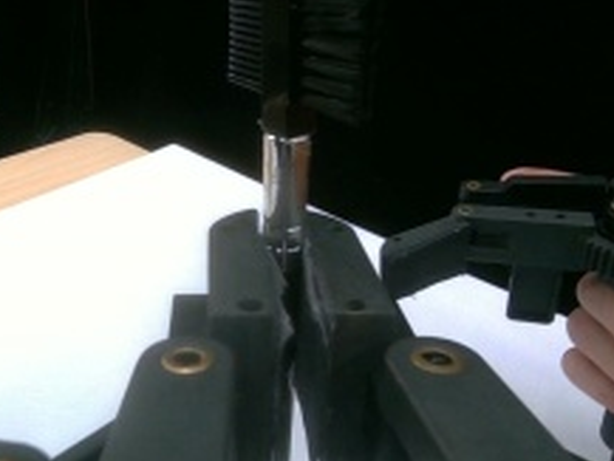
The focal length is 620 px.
Operator: Checking: how far is point [4, 46] from my camera right now? Report lengths in cm. Return JSON.
Robot: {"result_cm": 121.5}
Operator: What's the depth of the brush at [295, 4] in this frame? Report lengths in cm. Return JSON.
Robot: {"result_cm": 8.0}
Operator: Let me know whether point [522, 258] is farther from the camera than 20 centimeters. Return JSON.
Robot: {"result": true}
Operator: Taking 220 centimeters as the threshold, is point [210, 55] beyond it from the camera? Return JSON.
Robot: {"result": false}
